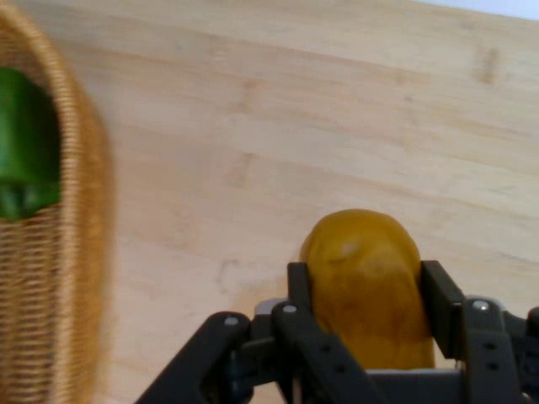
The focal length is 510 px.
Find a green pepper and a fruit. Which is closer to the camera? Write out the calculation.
Green pepper: pixel (25, 143), depth ≈ 29.4 cm
Fruit: pixel (363, 283), depth ≈ 16.4 cm
Compare the depths: 16.4 < 29.4
Closer: fruit
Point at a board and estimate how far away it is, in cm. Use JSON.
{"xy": [296, 126], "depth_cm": 32.9}
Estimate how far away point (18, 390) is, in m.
0.321
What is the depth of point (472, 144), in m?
0.307
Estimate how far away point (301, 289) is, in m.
0.155
